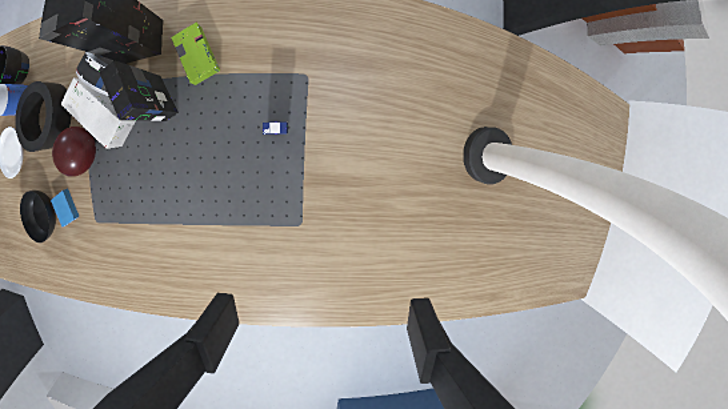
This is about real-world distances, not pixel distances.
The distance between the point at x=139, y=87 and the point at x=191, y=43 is 9.6 cm.
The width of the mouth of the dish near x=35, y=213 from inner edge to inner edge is 9.1 cm.
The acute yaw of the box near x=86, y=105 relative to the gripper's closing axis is 40 deg.
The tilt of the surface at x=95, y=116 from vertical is 90 deg.
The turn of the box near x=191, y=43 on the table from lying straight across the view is 67 deg.
